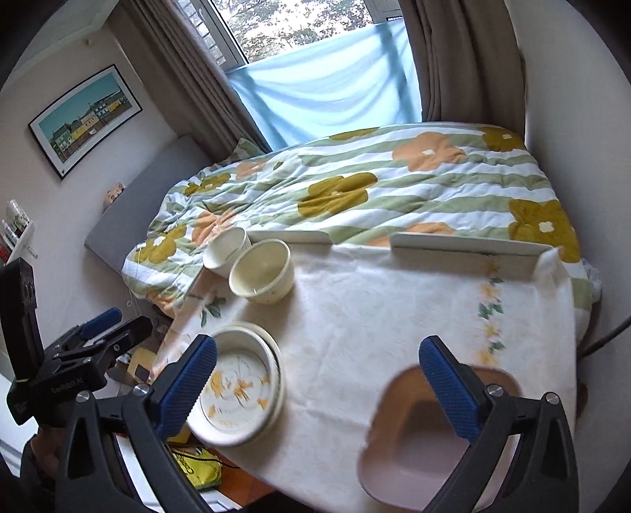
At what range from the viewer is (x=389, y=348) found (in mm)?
281

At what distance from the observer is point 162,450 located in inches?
1.58

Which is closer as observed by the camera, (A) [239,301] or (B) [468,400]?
(B) [468,400]

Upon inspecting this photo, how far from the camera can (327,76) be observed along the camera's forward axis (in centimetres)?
108.5

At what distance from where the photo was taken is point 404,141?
0.867 m

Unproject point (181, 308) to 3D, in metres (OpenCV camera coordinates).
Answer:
(-0.277, 0.082, 0.444)

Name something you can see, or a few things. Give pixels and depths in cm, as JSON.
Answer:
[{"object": "floral striped duvet", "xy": [394, 186], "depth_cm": 74.2}, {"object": "cloth-covered table", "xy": [375, 300], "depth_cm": 32.9}, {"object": "pink squarish dish", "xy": [414, 446], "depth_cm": 18.6}]

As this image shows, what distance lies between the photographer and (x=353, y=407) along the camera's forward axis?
0.249 metres

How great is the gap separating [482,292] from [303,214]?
0.657 meters

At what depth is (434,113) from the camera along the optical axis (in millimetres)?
946

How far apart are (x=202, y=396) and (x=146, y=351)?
951 millimetres

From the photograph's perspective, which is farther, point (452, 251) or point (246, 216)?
point (246, 216)

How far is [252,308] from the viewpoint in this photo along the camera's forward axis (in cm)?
40.5

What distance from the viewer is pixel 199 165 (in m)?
1.488

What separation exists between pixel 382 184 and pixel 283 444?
780mm

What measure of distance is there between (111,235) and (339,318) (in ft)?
4.384

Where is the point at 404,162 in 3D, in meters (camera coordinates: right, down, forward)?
(0.334, -0.396, 0.802)

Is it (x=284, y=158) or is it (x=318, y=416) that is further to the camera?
(x=284, y=158)
